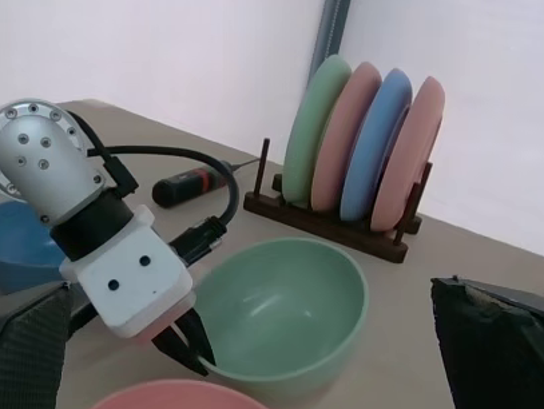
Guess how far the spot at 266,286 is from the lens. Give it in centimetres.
42.5

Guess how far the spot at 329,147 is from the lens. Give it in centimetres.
59.0

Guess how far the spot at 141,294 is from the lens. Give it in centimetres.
28.5

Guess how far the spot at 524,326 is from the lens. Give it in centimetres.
7.6

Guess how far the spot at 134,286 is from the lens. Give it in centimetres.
28.6

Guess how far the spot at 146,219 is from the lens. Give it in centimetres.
30.8

